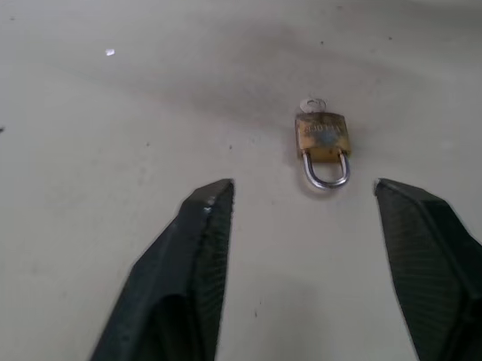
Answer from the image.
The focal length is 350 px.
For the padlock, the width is 2.4 cm.
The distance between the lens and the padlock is 16.0 cm.
